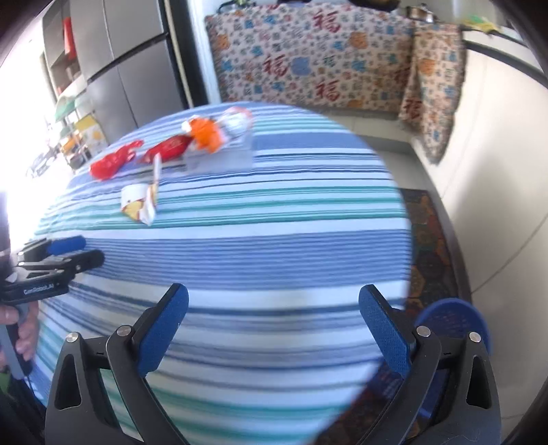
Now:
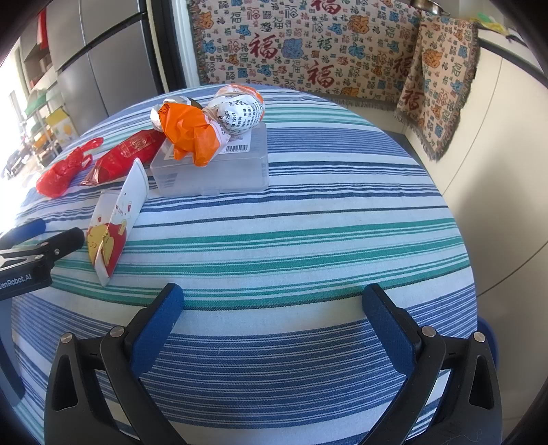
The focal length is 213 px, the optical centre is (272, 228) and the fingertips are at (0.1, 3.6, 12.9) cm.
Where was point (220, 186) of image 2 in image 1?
[225, 168]
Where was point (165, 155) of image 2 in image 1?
[192, 150]
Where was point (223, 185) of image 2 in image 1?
[227, 167]
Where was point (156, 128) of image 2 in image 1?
[185, 135]
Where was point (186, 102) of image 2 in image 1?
[206, 117]
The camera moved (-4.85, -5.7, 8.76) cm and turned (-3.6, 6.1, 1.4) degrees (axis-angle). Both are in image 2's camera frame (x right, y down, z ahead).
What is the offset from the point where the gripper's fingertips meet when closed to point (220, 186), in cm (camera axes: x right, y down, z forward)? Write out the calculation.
Same point in image 1: (225, 168)
Lens distortion: too large to triangulate
Estimated depth ≈ 14.5 cm
Right of the camera ≈ -3.7 cm
Down from the camera ≈ -3.0 cm
Offset = (right, down, depth) − fingertips = (-3.7, -3.0, 14.5) − (0.1, 3.6, 12.9) = (-3.8, -6.6, 1.6) cm
Is that point where the fingertips would close? no
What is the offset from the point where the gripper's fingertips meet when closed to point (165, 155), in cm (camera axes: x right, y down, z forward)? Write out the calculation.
Same point in image 1: (192, 150)
Lens distortion: too large to triangulate
Estimated depth ≈ 14.1 cm
Right of the camera ≈ -8.1 cm
Down from the camera ≈ -5.5 cm
Offset = (right, down, depth) − fingertips = (-8.1, -5.5, 14.1) − (0.1, 3.6, 12.9) = (-8.2, -9.1, 1.2) cm
Is that point where the fingertips would close? no
